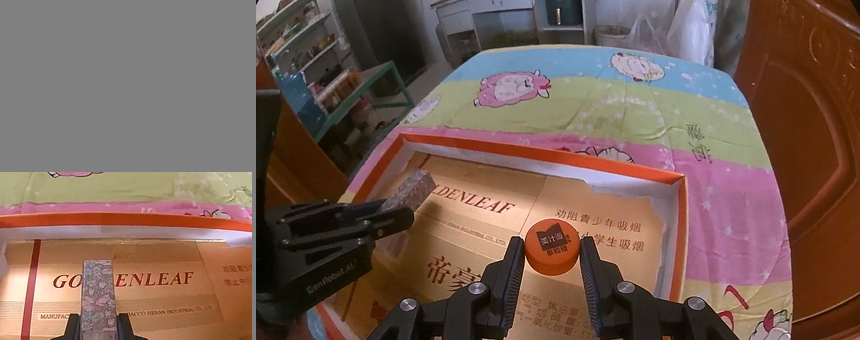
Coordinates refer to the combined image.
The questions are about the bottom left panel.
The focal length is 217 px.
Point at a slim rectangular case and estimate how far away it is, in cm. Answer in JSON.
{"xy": [97, 296], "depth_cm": 12.0}
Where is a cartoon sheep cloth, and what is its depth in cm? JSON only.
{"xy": [102, 184], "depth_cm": 23.4}
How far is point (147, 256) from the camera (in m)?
0.18
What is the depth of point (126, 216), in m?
0.17
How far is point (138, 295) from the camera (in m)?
0.16
